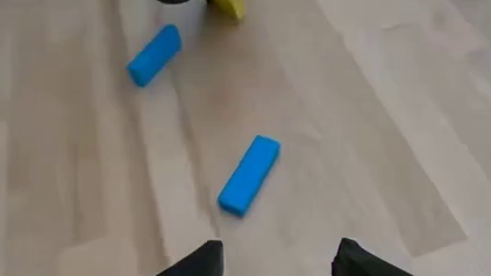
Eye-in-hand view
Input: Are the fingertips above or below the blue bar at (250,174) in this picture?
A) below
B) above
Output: A) below
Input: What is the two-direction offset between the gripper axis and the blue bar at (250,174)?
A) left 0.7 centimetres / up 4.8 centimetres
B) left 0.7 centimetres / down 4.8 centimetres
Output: B) left 0.7 centimetres / down 4.8 centimetres
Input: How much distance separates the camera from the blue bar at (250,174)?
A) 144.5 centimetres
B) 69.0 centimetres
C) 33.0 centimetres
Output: C) 33.0 centimetres
